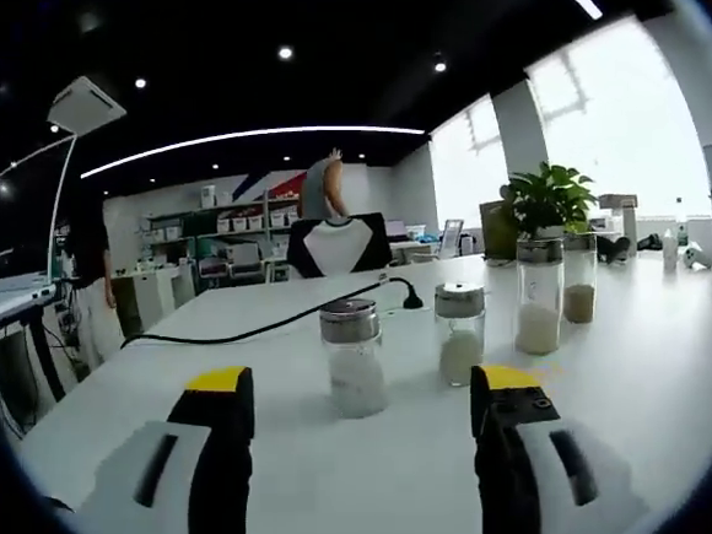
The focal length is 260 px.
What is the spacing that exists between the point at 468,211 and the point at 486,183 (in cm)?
55.4

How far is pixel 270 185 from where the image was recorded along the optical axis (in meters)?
4.876

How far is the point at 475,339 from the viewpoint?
0.197 metres

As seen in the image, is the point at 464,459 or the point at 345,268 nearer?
the point at 464,459

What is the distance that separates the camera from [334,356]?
179mm

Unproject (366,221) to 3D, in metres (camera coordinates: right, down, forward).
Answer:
(0.047, -0.207, 1.167)

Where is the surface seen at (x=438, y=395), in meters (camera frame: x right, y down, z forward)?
(0.070, 0.111, 0.194)

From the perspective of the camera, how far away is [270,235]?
467.3 centimetres

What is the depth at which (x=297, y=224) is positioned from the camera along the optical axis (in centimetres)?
119.6

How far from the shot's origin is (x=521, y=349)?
9.04 inches

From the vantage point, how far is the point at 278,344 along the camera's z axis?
0.346 m

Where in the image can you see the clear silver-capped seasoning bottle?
(355,359)

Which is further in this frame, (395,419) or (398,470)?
(395,419)

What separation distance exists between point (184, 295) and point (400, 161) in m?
4.753

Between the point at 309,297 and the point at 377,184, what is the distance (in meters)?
4.941

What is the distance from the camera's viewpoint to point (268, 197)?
473.0cm

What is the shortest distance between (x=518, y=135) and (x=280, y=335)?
120.49 inches

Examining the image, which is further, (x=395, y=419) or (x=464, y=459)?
(x=395, y=419)
